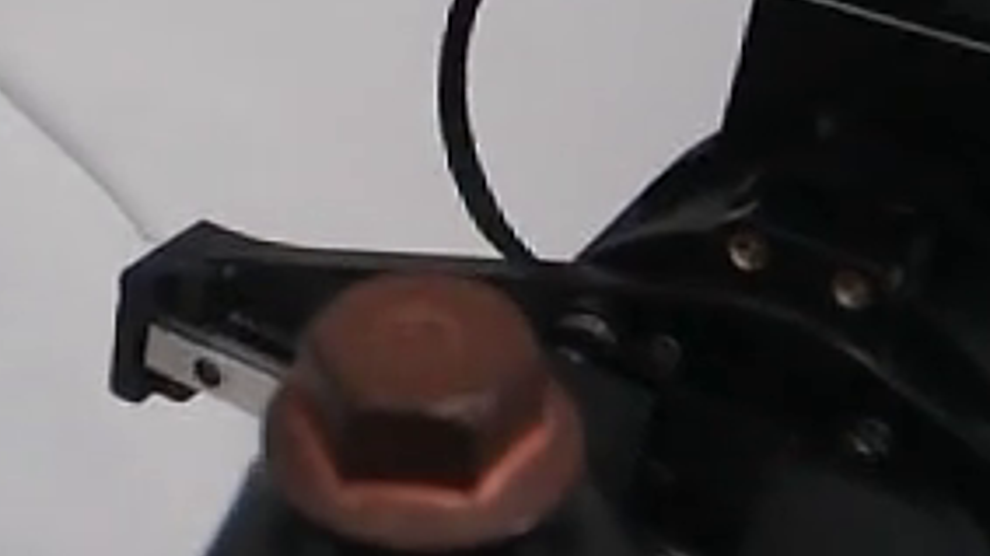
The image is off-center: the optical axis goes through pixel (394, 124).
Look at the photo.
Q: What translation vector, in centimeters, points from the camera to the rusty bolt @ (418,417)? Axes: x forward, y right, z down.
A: (9.5, 0.1, 1.6)
